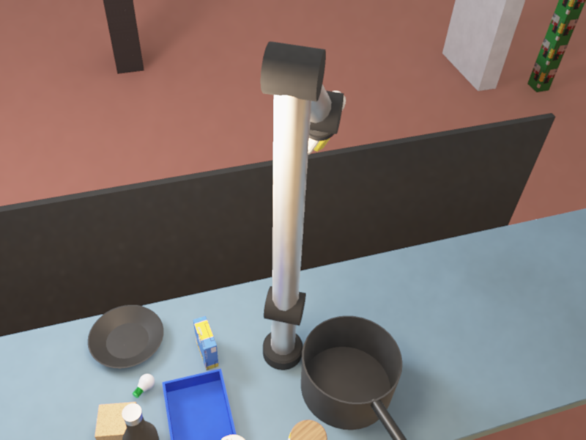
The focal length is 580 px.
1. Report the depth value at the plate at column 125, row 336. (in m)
The depth of the plate at column 125, row 336 is 1.30 metres.
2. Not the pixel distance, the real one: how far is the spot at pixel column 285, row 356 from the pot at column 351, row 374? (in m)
The estimated distance from the pot at column 351, row 374 to the spot at pixel column 285, row 356 is 0.15 metres.
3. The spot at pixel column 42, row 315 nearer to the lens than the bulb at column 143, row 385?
No
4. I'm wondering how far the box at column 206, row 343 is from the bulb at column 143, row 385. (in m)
A straight line from the bulb at column 143, row 385 to the box at column 206, row 343 would be 0.15 metres long.
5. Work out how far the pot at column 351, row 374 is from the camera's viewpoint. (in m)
The pot at column 351, row 374 sits 1.25 metres from the camera.
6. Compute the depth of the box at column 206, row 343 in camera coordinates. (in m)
From the lens, the box at column 206, row 343 is about 1.20 metres away.
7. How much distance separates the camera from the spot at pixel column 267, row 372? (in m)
From where the picture was taken, the spot at pixel column 267, row 372 is about 1.25 metres away.
